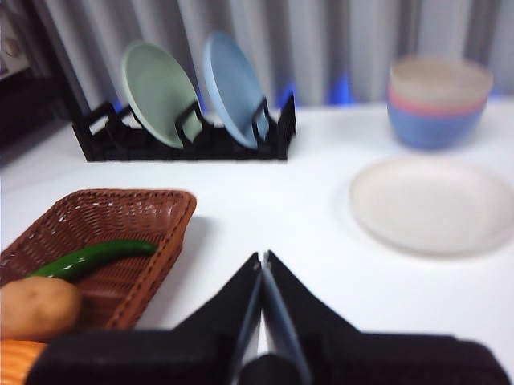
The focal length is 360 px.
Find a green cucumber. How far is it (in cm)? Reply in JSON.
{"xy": [90, 257], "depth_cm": 41.7}
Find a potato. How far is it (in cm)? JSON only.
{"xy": [36, 306], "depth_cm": 32.7}
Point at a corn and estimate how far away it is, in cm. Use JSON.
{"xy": [18, 360], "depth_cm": 28.9}
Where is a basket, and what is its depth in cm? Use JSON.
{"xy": [152, 211], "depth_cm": 47.8}
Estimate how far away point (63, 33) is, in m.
0.804
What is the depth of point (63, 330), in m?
0.337
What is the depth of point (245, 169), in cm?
63.3
